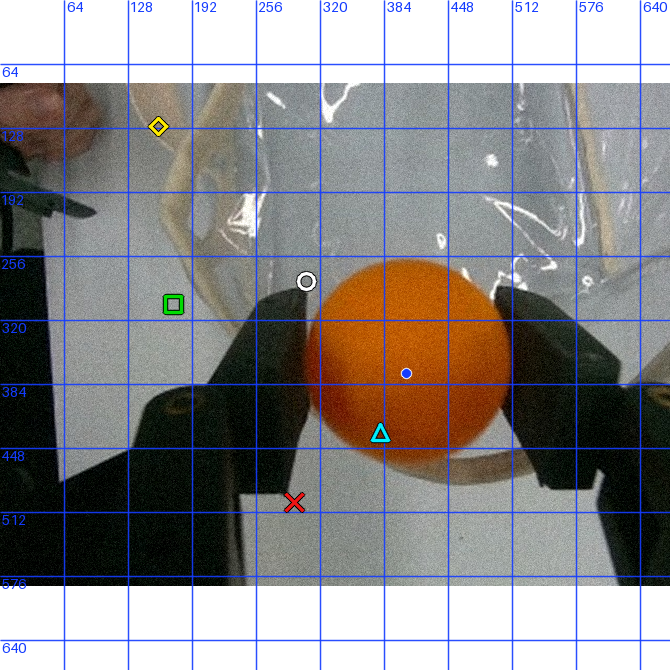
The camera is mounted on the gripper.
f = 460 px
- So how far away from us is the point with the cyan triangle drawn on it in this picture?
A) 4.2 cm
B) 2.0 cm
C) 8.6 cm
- C) 8.6 cm
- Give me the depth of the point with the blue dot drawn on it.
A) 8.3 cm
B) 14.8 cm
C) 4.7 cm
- A) 8.3 cm
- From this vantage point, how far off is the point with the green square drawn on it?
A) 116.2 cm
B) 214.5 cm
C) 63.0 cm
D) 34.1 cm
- D) 34.1 cm
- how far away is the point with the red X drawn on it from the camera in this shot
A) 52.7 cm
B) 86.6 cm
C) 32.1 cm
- C) 32.1 cm
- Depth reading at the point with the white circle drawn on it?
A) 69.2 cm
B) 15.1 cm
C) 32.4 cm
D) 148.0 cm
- C) 32.4 cm
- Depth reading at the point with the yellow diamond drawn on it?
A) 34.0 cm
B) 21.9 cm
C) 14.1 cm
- A) 34.0 cm
